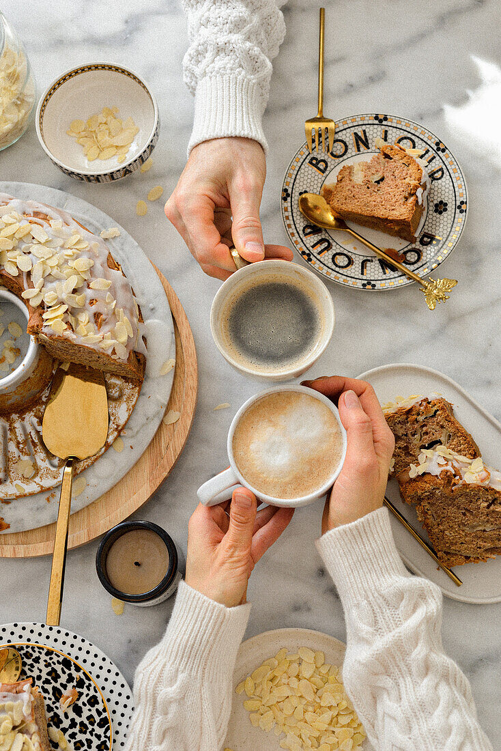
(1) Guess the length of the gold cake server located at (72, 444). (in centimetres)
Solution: roughly 22.4 cm
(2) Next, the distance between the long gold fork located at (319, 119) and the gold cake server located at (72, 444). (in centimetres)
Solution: roughly 37.1 cm
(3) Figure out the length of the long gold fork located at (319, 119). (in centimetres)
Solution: roughly 13.1 cm
